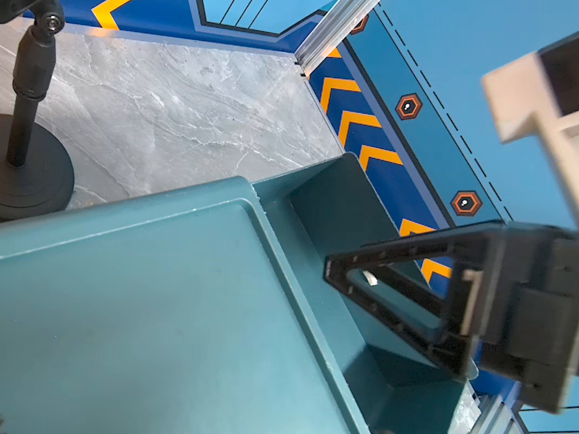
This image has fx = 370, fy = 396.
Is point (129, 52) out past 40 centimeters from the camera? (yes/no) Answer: yes
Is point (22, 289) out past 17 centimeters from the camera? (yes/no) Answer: no
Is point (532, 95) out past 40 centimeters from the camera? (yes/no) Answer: no
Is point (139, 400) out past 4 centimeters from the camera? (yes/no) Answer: yes
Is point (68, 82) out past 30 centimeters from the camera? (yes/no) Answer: yes
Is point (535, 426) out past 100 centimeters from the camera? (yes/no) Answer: no
